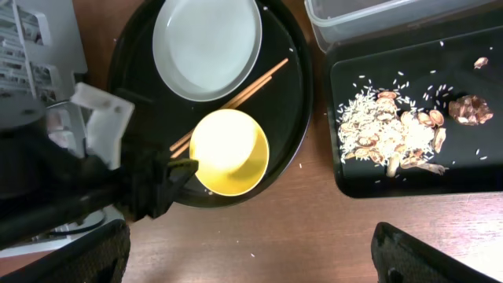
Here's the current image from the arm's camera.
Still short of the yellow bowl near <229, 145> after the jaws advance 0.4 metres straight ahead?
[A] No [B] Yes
[A]
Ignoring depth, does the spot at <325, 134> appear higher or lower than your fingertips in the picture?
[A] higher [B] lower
[A]
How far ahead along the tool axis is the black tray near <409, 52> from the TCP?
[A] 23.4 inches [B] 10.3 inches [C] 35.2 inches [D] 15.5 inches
[B]
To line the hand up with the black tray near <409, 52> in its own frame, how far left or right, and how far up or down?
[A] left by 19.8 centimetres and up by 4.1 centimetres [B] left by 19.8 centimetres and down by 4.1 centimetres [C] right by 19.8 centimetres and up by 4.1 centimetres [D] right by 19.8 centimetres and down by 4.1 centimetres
[C]
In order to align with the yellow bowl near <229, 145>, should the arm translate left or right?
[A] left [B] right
[A]
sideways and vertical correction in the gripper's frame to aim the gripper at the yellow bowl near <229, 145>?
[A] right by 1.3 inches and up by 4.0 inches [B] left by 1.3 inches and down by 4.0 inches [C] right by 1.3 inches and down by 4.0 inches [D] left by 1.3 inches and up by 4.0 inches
[B]
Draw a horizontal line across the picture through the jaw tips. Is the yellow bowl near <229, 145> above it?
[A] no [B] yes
[B]
